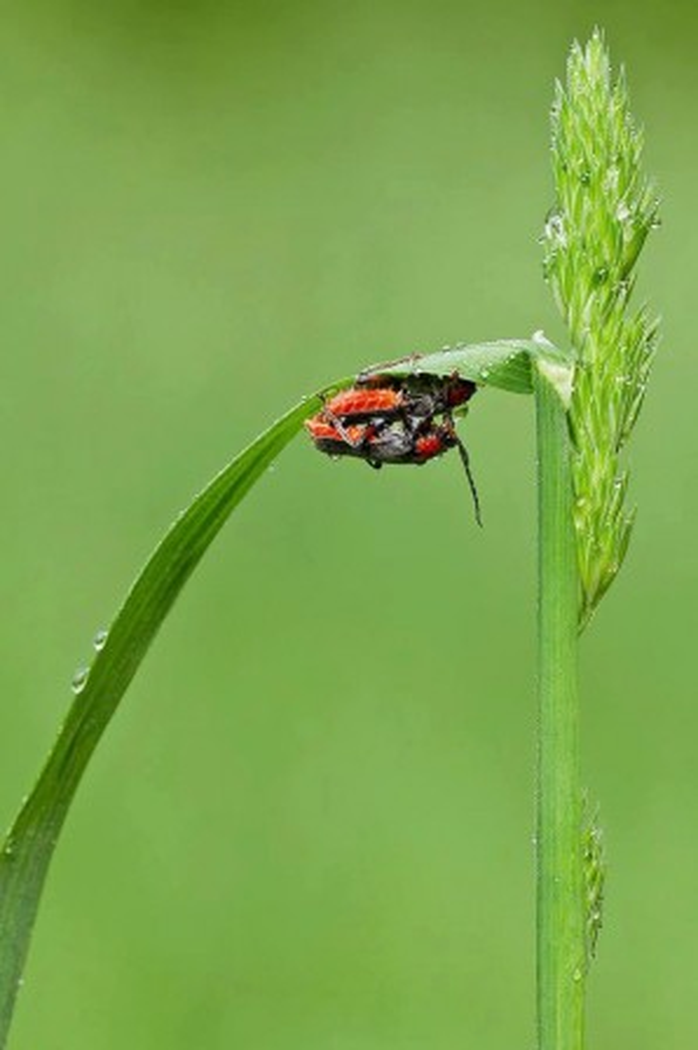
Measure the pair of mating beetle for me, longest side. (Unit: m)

0.014 m

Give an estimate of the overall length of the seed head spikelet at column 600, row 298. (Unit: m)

0.047 m

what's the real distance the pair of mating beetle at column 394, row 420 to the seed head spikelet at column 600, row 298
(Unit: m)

0.038 m

